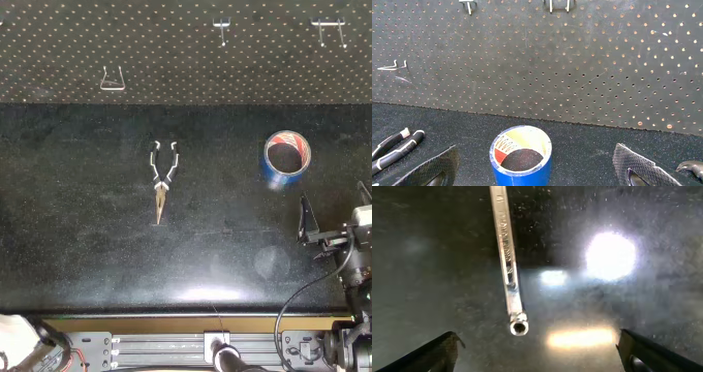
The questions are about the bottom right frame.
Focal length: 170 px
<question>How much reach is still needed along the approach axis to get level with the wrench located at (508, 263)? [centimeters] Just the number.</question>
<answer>7.5</answer>
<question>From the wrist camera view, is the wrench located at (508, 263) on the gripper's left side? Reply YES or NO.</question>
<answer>YES</answer>
